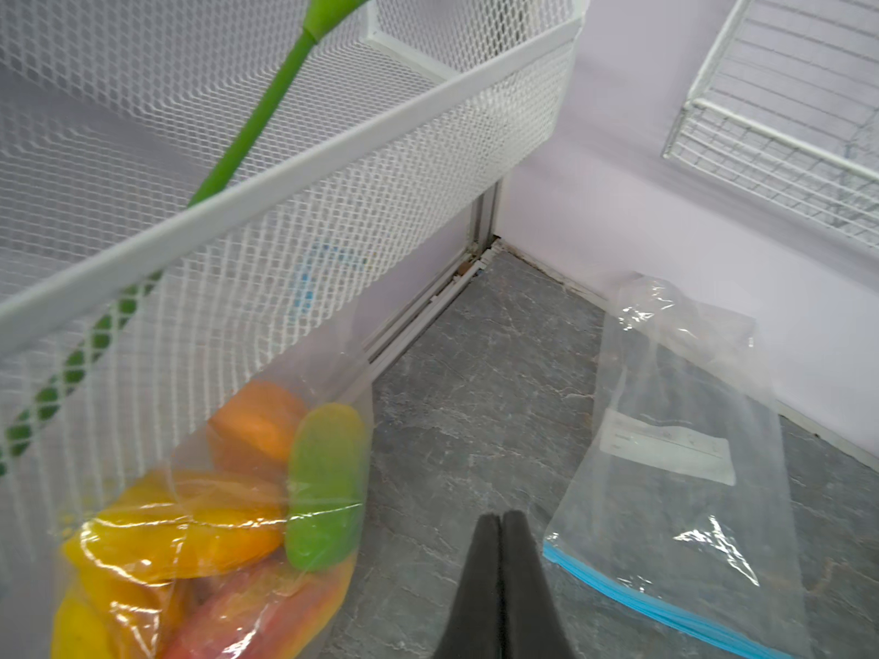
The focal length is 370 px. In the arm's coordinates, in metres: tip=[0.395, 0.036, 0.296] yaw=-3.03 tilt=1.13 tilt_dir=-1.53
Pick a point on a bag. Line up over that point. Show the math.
Bag: at (672, 527)
Where the gripper would land: (440, 601)
Gap right in the picture ≈ 0.227 m
Gap up in the picture ≈ 0.059 m
Picture right, in the arm's axes = (cos(yaw), sin(yaw)) = (cos(-3.03), sin(-3.03)) = (-0.994, -0.111)
Picture up, in the arm's axes = (-sin(yaw), cos(yaw)) = (0.111, -0.994)
Move = gap right × picture right + gap up × picture up = 0.227 × (-0.994, -0.111) + 0.059 × (0.111, -0.994) = (-0.219, -0.084) m
Goal = tip + move = (0.395, 0.036) + (-0.219, -0.084) = (0.176, -0.048) m
Length of the move = √((-0.219)² + (-0.084)²) = 0.235 m
Lined up already (within 0.02 m)? 0.235 ≥ 0.02, so no
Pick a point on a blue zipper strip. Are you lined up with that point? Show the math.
Blue zipper strip: at (690, 623)
Where the gripper would land: (440, 601)
Gap right in the picture ≈ 0.221 m
Gap up in the picture ≈ -0.014 m
Picture right, in the arm's axes = (cos(yaw), sin(yaw)) = (cos(-3.03), sin(-3.03)) = (-0.994, -0.111)
Picture up, in the arm's axes = (-sin(yaw), cos(yaw)) = (0.111, -0.994)
Move = gap right × picture right + gap up × picture up = 0.221 × (-0.994, -0.111) + (-0.014) × (0.111, -0.994) = (-0.221, -0.011) m
Goal = tip + move = (0.395, 0.036) + (-0.221, -0.011) = (0.174, 0.025) m
Length of the move = √((-0.221)² + (-0.011)²) = 0.221 m
Lined up (within 0.02 m)? 0.221 ≥ 0.02, so no
